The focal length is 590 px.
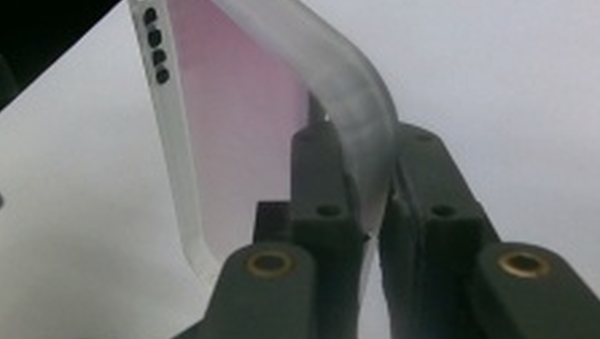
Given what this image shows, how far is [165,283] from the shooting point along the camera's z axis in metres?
0.319

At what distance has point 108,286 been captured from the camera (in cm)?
33.7

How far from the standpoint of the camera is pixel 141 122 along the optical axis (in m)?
0.439

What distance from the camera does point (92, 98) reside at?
1.633 ft

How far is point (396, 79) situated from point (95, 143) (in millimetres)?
237

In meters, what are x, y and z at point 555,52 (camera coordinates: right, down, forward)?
(0.138, -0.063, 0.310)

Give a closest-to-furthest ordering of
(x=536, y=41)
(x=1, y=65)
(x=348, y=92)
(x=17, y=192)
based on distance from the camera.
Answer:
(x=348, y=92) < (x=1, y=65) < (x=536, y=41) < (x=17, y=192)

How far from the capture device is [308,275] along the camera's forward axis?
69mm

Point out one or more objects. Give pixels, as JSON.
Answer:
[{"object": "case", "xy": [243, 100]}]

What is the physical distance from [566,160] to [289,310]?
23.6 centimetres

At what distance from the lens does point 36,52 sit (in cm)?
91.4

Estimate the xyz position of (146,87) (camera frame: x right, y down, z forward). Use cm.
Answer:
(-12.4, -6.7, 47.1)

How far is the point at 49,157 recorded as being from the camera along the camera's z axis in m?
0.462

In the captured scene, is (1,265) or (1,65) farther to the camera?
(1,265)

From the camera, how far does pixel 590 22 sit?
1.026 ft

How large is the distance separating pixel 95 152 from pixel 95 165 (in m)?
0.015

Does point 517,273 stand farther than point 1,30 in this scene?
No
